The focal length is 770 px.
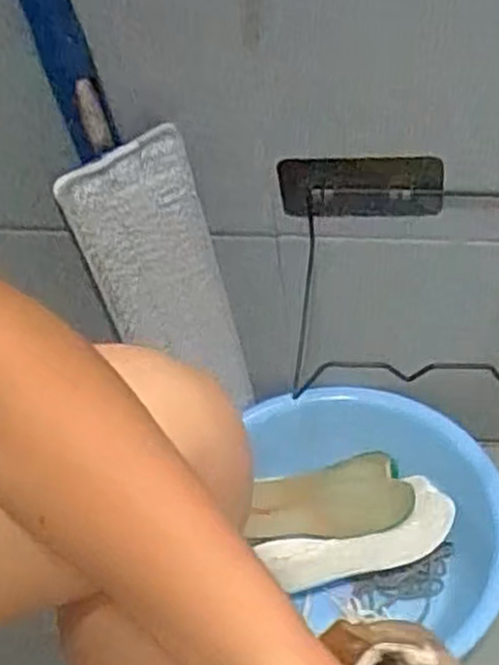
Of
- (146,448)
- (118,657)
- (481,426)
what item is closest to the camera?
(146,448)

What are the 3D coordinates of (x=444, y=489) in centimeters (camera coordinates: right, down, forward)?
(20.8, 16.7, 79.0)

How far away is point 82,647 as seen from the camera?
0.457 metres

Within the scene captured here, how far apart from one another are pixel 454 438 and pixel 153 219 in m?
0.354

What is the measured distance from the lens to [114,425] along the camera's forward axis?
323mm

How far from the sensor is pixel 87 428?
32.1 centimetres

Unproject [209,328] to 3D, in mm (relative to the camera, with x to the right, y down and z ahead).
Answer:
(-34, -1, 721)

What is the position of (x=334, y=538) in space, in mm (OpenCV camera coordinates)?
(88, 216, 781)

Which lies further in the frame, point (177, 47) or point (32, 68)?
point (177, 47)

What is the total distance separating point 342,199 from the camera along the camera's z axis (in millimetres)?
674

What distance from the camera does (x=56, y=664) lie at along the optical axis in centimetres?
71.1

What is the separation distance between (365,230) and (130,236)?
19.9 cm

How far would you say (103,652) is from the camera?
452mm

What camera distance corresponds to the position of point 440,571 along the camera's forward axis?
76.6 cm

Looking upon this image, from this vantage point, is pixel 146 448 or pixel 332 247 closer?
pixel 146 448

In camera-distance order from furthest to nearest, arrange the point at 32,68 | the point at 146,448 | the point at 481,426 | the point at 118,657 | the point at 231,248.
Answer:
1. the point at 481,426
2. the point at 231,248
3. the point at 32,68
4. the point at 118,657
5. the point at 146,448

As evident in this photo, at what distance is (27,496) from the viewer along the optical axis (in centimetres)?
32.7

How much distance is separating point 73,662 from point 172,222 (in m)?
0.346

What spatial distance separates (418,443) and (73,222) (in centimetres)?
39.8

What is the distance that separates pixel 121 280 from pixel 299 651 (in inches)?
16.58

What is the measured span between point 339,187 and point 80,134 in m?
0.203

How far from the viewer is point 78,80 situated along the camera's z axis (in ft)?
1.933

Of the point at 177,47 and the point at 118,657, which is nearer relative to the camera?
the point at 118,657
